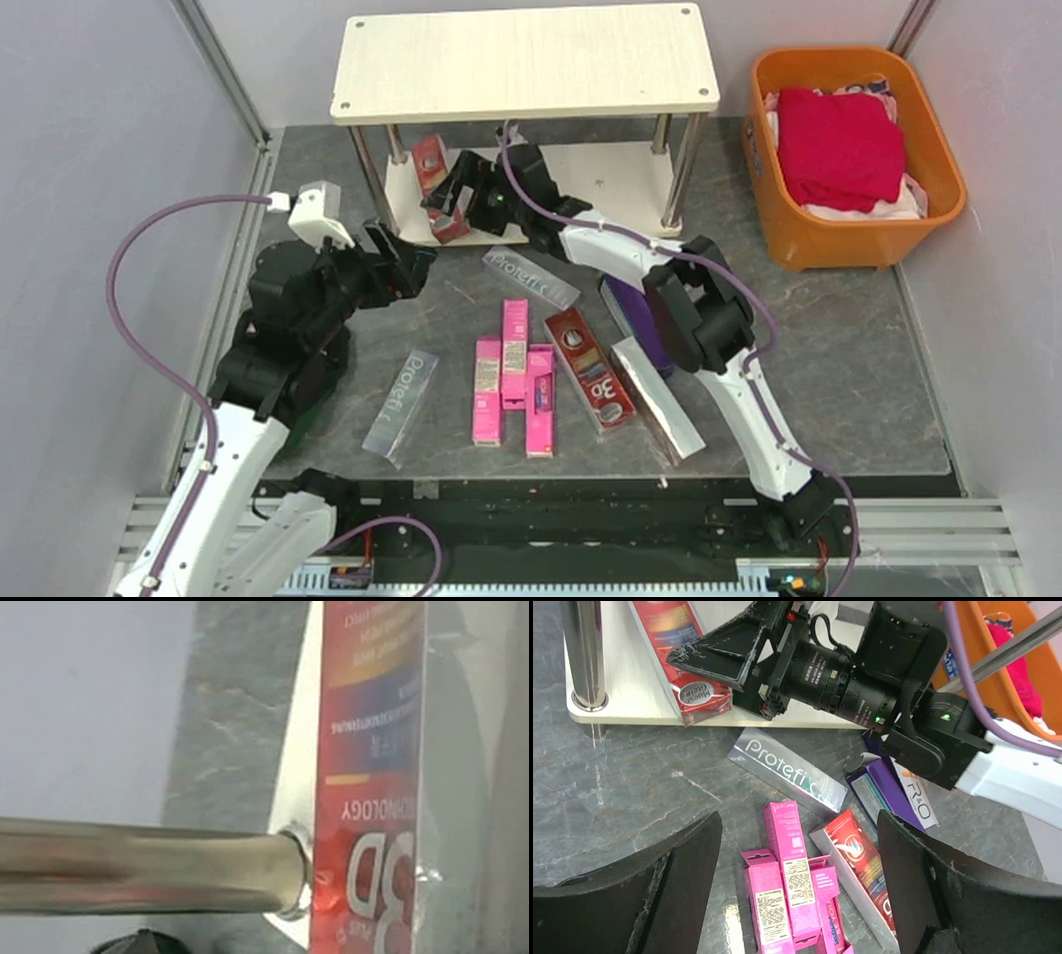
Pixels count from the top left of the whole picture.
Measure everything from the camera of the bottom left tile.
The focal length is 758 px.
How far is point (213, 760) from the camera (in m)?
0.436
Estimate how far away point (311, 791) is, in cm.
23.2
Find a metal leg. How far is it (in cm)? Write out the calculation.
Position in the image: (10, 860)
Edge pixels: (35, 819), (35, 914)
Span in pixels = 914 - 819 = 95 px
Actual span ~ 2.4 cm
Distance from the camera = focal length * actual span / span in pixels = 758 * 2.4 / 95 = 19.1 cm
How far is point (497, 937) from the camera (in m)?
0.123
